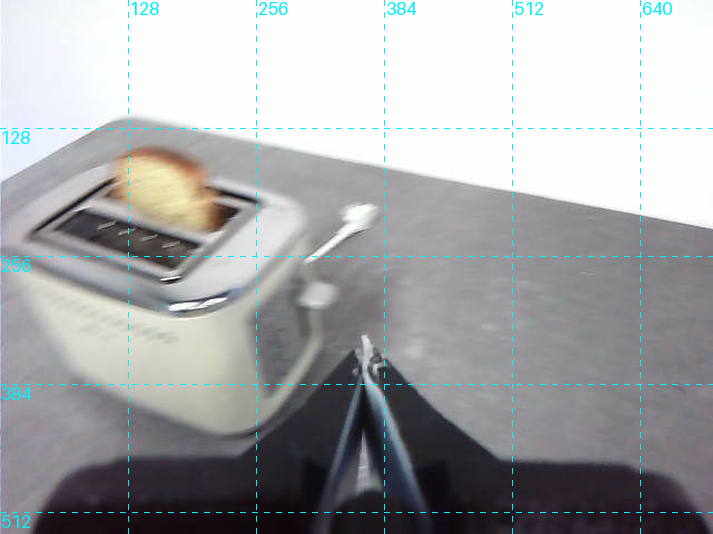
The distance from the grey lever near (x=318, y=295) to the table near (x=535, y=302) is 11.2 inches.
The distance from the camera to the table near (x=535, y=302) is 23.0 inches.
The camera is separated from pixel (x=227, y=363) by 15.5 inches.
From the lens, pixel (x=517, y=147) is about 28.7 inches away.
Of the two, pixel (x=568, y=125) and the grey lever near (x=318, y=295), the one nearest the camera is the grey lever near (x=318, y=295).
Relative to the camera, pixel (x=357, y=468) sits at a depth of 4.8 inches.
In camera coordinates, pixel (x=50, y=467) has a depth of 18.2 inches.
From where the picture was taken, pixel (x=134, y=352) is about 16.4 inches away.
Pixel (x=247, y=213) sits 17.1 inches from the camera.
